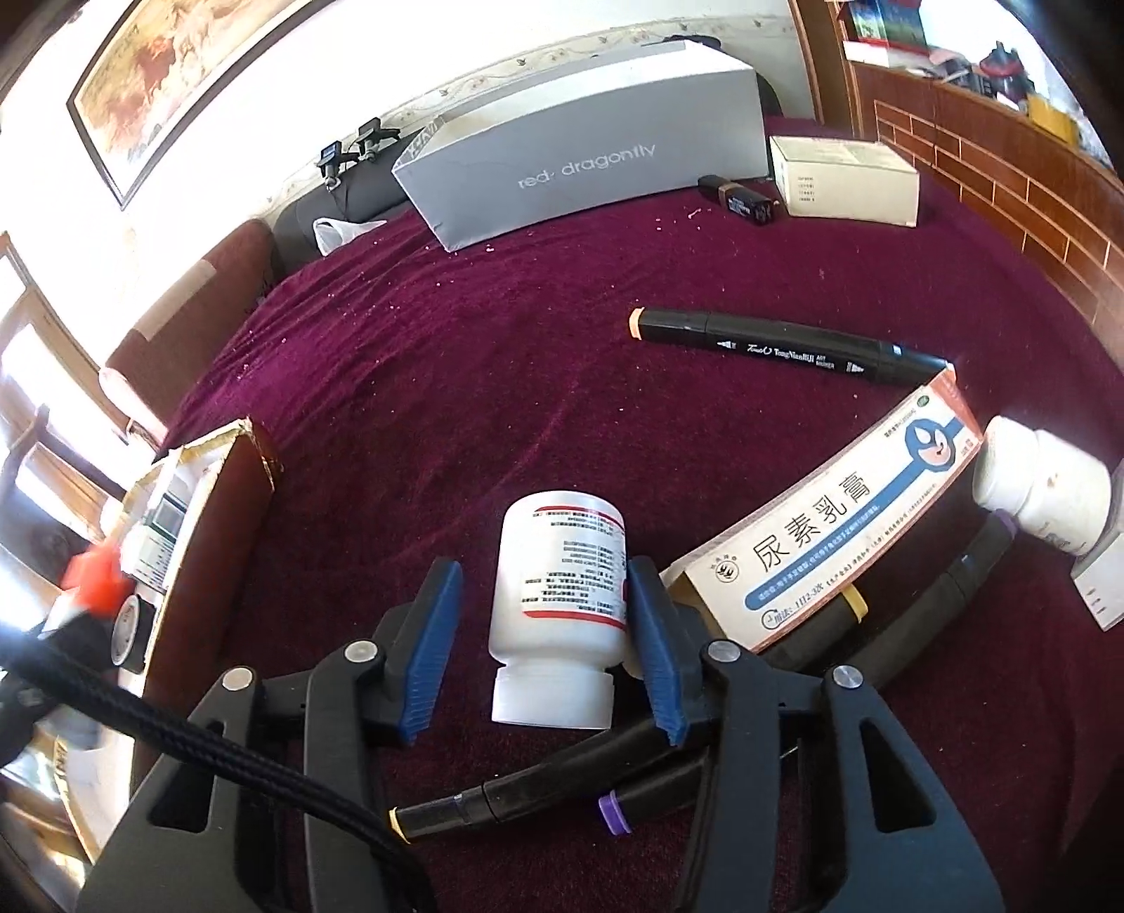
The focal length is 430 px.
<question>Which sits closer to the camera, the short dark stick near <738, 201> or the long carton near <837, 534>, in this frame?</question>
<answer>long carton</answer>
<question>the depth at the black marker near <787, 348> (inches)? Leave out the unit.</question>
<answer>5.7</answer>
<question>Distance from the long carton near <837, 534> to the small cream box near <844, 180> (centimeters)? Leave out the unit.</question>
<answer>24.1</answer>
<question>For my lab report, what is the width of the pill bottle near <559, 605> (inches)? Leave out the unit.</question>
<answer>1.3</answer>
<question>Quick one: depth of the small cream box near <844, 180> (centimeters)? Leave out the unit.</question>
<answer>17.6</answer>
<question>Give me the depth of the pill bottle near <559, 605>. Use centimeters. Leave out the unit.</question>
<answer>9.5</answer>
